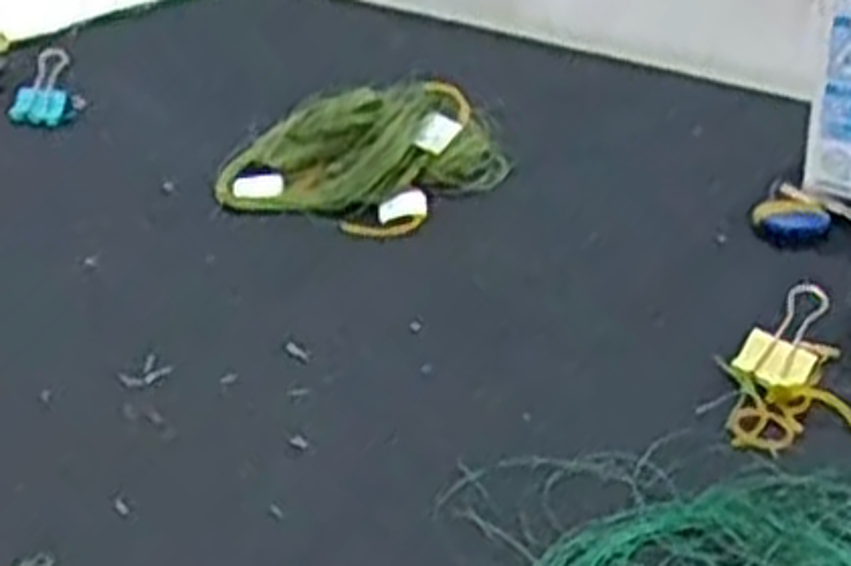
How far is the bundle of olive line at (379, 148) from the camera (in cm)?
61.8
